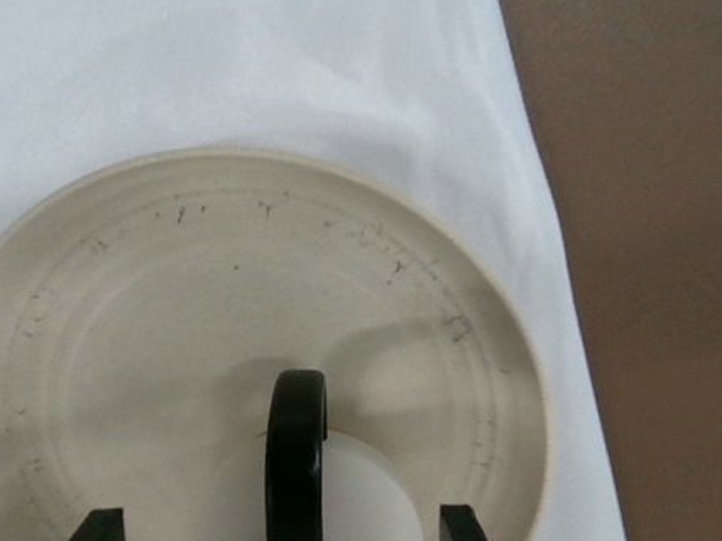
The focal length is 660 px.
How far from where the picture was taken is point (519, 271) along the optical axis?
0.787 ft

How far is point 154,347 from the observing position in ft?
0.79

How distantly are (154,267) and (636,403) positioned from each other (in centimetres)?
19.1

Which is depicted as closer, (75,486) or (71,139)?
(71,139)

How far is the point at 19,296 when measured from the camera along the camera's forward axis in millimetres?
230

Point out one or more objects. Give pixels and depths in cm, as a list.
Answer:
- mug (374, 533): 19.8 cm
- plate (119, 322): 23.9 cm

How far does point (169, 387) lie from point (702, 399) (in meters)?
0.21

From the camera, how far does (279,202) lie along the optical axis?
0.23 metres

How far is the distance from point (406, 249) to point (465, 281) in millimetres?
24

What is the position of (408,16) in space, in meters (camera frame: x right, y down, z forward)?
(0.015, -0.083, 0.218)

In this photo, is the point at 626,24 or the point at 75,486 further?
the point at 75,486

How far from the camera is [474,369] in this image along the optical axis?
0.24 m

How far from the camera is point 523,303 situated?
24.3cm

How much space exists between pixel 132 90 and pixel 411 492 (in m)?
0.18

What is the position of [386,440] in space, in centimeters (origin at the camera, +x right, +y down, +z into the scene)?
(1.0, 6.6, 25.3)

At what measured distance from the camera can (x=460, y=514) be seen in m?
0.14

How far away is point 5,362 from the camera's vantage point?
23.7 cm
